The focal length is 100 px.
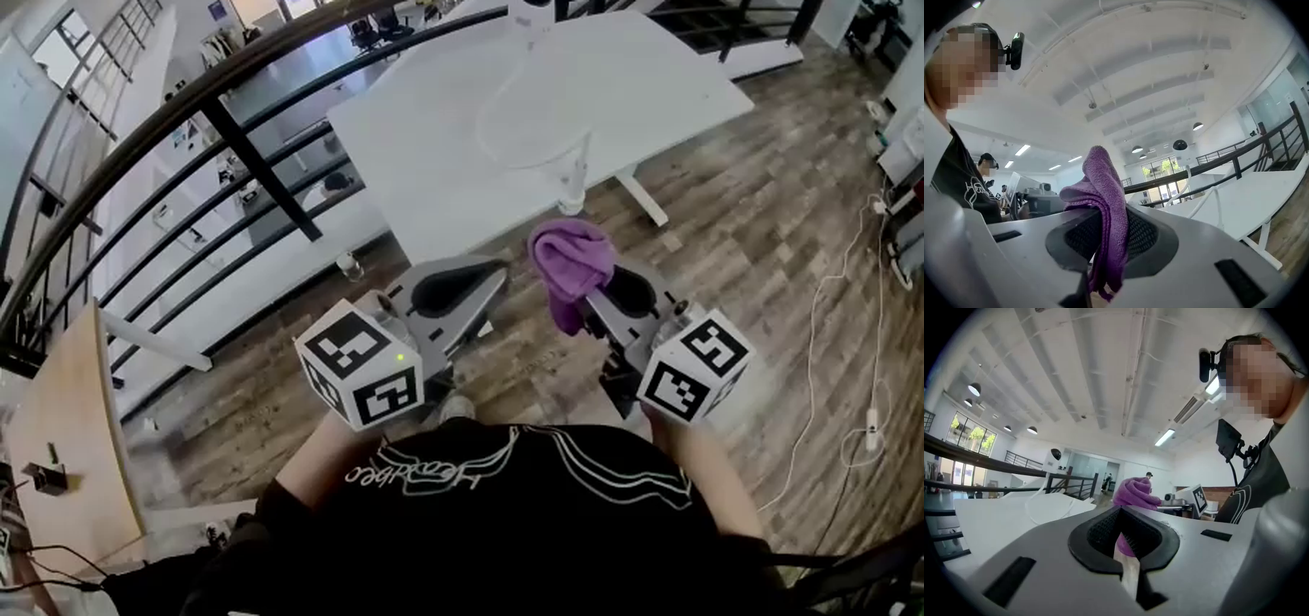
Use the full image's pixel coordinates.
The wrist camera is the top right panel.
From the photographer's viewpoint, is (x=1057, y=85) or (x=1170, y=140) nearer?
(x=1057, y=85)

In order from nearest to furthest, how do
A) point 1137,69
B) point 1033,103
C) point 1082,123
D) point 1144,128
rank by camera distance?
point 1033,103, point 1137,69, point 1082,123, point 1144,128

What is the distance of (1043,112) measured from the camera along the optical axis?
221.2 cm

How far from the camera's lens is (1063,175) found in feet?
22.607

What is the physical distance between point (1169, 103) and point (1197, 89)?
1.560 meters

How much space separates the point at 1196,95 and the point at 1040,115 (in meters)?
6.668

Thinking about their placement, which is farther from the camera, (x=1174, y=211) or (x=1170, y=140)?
(x=1170, y=140)

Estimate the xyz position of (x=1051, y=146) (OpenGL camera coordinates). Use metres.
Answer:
(-1.778, 0.214, -2.441)

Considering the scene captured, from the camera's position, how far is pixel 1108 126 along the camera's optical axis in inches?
199.86

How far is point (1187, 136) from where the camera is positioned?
21.609 feet

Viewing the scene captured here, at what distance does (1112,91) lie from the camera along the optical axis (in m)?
3.105

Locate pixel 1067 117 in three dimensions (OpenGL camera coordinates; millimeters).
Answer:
(-1678, 1263, -3107)

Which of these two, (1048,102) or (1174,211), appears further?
(1048,102)

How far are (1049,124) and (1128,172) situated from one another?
6.827 m

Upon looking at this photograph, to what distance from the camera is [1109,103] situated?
3.704 meters

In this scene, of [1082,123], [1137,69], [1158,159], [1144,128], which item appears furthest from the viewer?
[1158,159]

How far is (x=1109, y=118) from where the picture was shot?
443.5 cm

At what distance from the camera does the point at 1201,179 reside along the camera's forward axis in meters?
6.558

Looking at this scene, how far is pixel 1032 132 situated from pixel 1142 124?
506.9 centimetres

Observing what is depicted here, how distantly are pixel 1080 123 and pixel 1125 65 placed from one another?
2.581 m

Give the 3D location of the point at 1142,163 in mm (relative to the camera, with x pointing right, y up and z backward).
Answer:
(2099, -714, -7875)

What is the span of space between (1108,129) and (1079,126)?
1.983 metres

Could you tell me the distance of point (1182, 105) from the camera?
4.297 m
